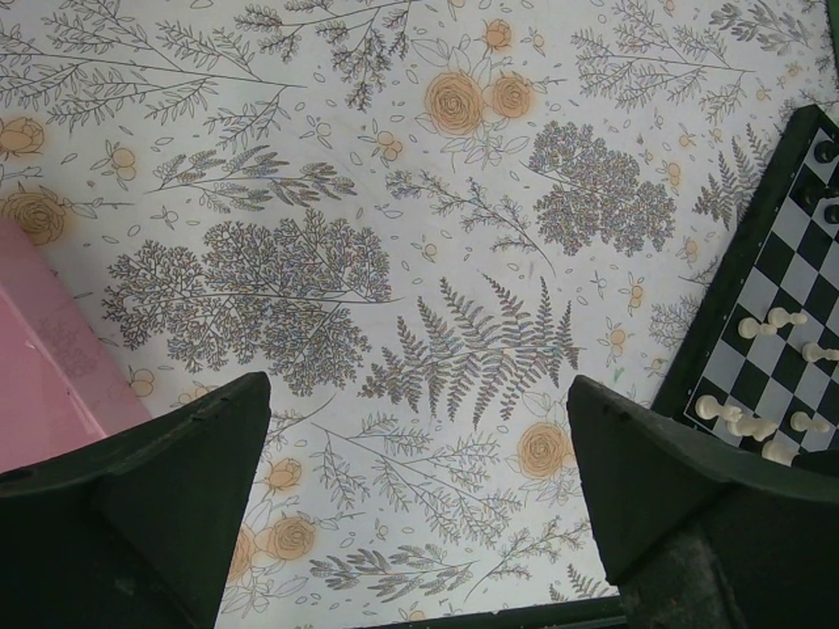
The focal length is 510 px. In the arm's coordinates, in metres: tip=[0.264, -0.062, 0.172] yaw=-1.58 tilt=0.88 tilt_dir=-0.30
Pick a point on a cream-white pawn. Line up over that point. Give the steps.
Cream-white pawn: at (802, 422)
Spot straight below the gripper: (326, 342)
Offset right in the picture ≈ 0.379 m
Offset up in the picture ≈ -0.068 m
Picture right, in the arm's axes = (cos(yaw), sin(yaw)) = (cos(-1.58), sin(-1.58)) = (-0.009, -1.000)
Picture up, in the arm's axes = (-sin(yaw), cos(yaw)) = (1.000, -0.009)
Move = offset right × picture right + offset up × picture up = 0.379 × (-0.009, -1.000) + (-0.068) × (1.000, -0.009) = (-0.071, -0.378) m
Goal = tip + move = (0.264, -0.062) + (-0.071, -0.378) = (0.193, -0.440) m
Distance to move = √((-0.071)² + (-0.378)²) = 0.385 m
Already lined up (within 0.02 m)? 0.385 ≥ 0.02, so no
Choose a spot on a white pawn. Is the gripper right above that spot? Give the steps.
White pawn: at (779, 317)
Spot straight below the gripper: (326, 342)
Offset right in the picture ≈ 0.346 m
Offset up in the picture ≈ 0.017 m
Picture right, in the arm's axes = (cos(yaw), sin(yaw)) = (cos(-1.58), sin(-1.58)) = (-0.009, -1.000)
Picture up, in the arm's axes = (-sin(yaw), cos(yaw)) = (1.000, -0.009)
Move = offset right × picture right + offset up × picture up = 0.346 × (-0.009, -1.000) + 0.017 × (1.000, -0.009) = (0.014, -0.346) m
Goal = tip + move = (0.264, -0.062) + (0.014, -0.346) = (0.278, -0.408) m
Distance to move = √(0.014² + (-0.346)²) = 0.346 m
Lined up (within 0.02 m)? 0.346 ≥ 0.02, so no
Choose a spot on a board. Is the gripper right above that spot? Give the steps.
Board: at (781, 256)
Spot straight below the gripper: (326, 342)
Offset right in the picture ≈ 0.350 m
Offset up in the picture ≈ 0.065 m
Picture right, in the arm's axes = (cos(yaw), sin(yaw)) = (cos(-1.58), sin(-1.58)) = (-0.009, -1.000)
Picture up, in the arm's axes = (-sin(yaw), cos(yaw)) = (1.000, -0.009)
Move = offset right × picture right + offset up × picture up = 0.350 × (-0.009, -1.000) + 0.065 × (1.000, -0.009) = (0.062, -0.351) m
Goal = tip + move = (0.264, -0.062) + (0.062, -0.351) = (0.326, -0.413) m
Distance to move = √(0.062² + (-0.351)²) = 0.356 m
Lined up (within 0.02 m)? 0.356 ≥ 0.02, so no
